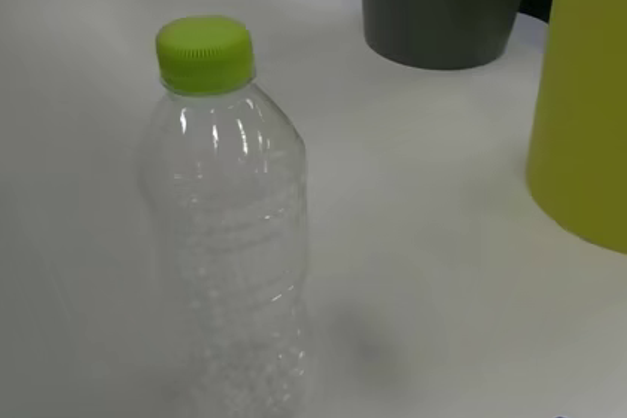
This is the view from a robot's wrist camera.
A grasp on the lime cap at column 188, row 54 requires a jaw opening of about 3 centimeters.
